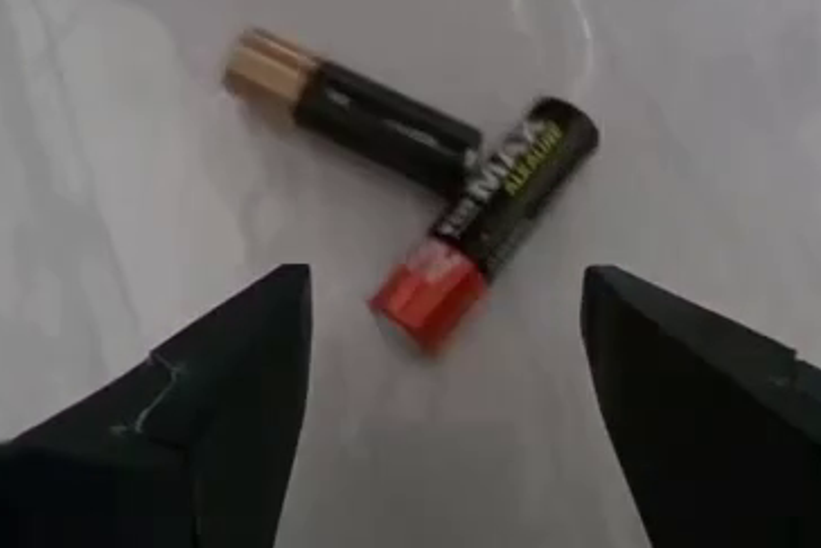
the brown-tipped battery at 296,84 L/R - Left.
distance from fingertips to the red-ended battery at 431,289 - 0.008 metres.
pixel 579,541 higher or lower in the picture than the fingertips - Lower.
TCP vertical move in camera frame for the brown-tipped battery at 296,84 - Up.
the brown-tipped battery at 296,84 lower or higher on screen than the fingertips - Higher.
